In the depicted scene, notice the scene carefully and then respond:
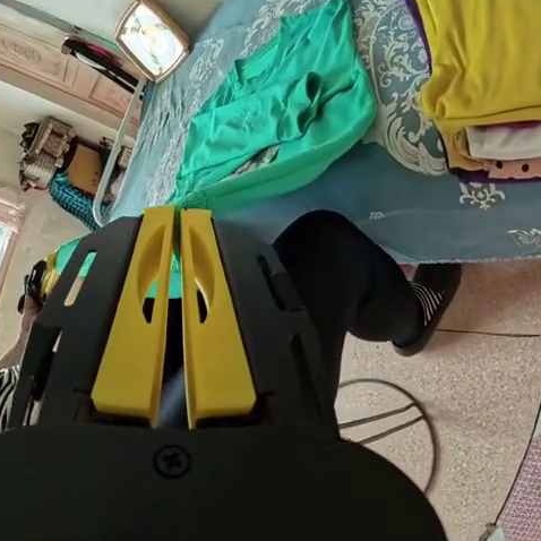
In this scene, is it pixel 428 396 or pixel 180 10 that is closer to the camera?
pixel 428 396

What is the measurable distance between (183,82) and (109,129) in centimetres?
172.0

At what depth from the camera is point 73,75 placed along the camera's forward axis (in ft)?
5.678

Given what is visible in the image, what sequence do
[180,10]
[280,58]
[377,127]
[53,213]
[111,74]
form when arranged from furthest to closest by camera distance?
[53,213] > [111,74] > [180,10] > [280,58] > [377,127]

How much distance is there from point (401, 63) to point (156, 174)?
3.093 feet

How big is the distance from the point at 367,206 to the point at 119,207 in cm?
123.2

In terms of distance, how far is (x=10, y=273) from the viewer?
276.1cm

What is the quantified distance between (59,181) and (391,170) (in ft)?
10.101

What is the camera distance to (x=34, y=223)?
9.445 ft

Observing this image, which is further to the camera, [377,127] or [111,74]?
[111,74]

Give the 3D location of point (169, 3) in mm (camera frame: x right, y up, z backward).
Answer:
(-399, 1258, -1108)

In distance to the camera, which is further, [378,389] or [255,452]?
[378,389]

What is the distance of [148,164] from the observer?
1.218 m

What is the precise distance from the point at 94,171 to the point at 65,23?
1.692 meters

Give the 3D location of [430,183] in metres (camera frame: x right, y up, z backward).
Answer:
(0.212, 0.100, -0.386)

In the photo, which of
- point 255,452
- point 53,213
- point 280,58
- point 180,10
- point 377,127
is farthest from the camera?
point 53,213

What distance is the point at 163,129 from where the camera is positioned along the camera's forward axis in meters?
1.210

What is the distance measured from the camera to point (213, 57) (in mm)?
1017

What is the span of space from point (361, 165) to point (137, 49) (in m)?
1.581

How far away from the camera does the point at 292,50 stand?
0.618 m

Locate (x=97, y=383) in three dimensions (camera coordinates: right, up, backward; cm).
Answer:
(-3.5, -2.5, -5.9)

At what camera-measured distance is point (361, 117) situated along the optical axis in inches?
16.58

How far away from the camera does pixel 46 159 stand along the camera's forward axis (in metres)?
2.231
